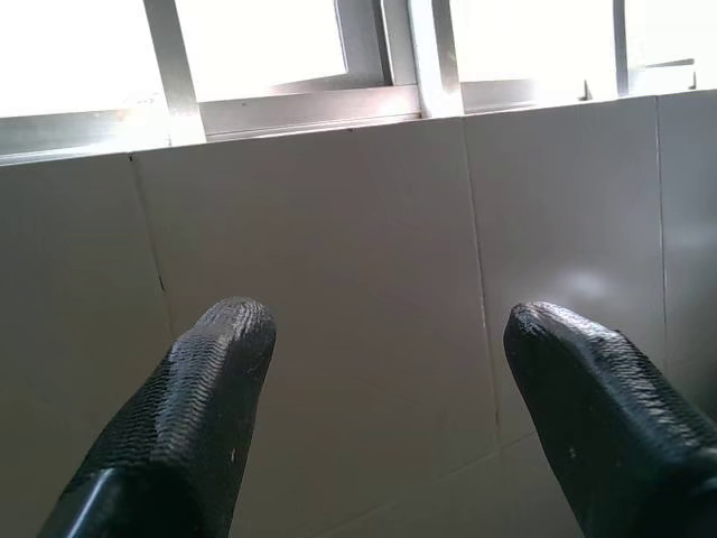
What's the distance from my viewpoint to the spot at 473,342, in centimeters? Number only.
34.1

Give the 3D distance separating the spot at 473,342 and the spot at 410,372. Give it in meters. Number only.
0.056

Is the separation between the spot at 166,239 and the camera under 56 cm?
yes

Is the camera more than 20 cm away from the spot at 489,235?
yes

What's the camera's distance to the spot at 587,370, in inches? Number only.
2.7

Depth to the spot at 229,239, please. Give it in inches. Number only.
10.1

